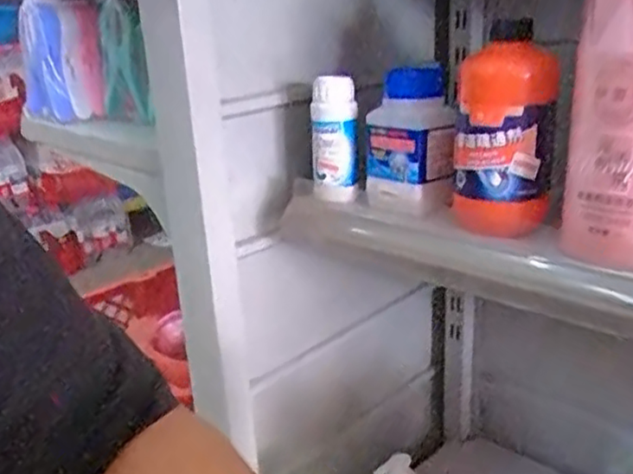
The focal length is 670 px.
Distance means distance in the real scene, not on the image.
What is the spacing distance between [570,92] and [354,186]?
0.700 ft

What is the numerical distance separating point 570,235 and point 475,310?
0.414m

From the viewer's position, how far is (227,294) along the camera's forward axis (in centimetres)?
59.4

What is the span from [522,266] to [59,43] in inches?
21.62

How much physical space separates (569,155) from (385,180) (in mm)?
167

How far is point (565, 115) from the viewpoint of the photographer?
0.436 metres

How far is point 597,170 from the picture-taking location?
420 mm

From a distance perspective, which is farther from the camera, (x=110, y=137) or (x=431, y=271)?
(x=110, y=137)

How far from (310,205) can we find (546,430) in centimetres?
48.7

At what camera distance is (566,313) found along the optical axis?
0.459m

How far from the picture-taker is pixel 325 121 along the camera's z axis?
590 mm

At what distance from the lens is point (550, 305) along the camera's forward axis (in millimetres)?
464

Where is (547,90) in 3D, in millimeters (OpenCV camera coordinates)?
(154, -97, 448)

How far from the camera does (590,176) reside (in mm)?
424

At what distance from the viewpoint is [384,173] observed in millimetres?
566

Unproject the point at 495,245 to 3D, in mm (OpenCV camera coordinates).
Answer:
(131, 6, 494)

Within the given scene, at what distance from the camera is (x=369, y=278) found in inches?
31.54

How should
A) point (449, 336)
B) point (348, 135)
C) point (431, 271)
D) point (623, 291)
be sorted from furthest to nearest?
point (449, 336) → point (348, 135) → point (431, 271) → point (623, 291)

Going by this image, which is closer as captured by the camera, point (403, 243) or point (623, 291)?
point (623, 291)

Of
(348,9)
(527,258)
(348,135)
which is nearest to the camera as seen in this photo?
(527,258)

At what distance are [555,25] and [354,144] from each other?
0.605 feet

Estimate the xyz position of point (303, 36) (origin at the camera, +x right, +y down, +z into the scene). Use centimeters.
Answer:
(-1.2, -18.1, 60.9)

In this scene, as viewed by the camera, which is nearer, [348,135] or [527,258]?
[527,258]
